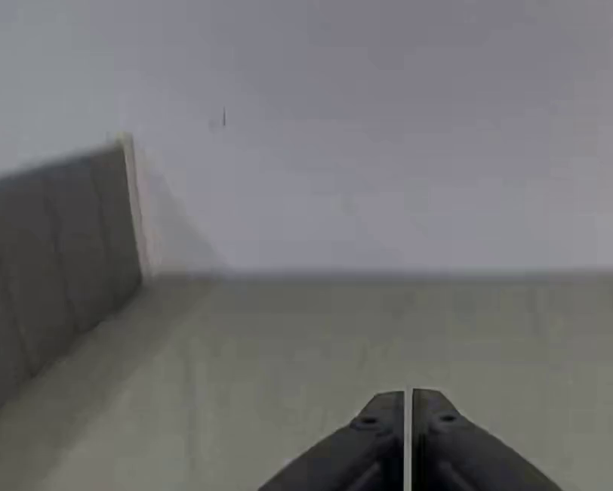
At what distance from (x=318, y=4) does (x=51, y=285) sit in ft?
2.77

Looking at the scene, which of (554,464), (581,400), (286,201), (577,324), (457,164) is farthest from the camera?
(286,201)

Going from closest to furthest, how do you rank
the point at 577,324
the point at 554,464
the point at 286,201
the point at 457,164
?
the point at 554,464 → the point at 577,324 → the point at 457,164 → the point at 286,201

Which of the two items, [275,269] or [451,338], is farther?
[275,269]

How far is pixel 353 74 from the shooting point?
3.094 ft

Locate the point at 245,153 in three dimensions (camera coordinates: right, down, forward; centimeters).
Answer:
(-15.5, -22.4, 105.4)

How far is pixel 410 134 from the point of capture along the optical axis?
96.2 centimetres

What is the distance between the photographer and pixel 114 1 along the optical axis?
0.99 m

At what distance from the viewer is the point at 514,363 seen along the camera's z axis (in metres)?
0.65

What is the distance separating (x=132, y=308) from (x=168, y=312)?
0.350 feet

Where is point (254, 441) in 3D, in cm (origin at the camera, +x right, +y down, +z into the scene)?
(-8.1, 26.8, 55.9)

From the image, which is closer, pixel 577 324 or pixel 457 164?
pixel 577 324

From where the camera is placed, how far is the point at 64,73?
108.5cm

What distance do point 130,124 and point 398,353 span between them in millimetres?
894

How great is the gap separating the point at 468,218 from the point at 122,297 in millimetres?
895

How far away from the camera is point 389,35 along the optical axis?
2.943 feet

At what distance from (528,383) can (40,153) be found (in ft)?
4.63

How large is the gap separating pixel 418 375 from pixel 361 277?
43.4cm

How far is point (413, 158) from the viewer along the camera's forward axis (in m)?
0.98

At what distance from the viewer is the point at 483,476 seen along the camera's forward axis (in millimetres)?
69

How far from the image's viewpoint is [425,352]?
0.73 meters

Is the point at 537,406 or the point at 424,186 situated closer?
the point at 537,406

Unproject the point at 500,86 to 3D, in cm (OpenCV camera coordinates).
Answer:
(44.1, -37.4, 88.2)
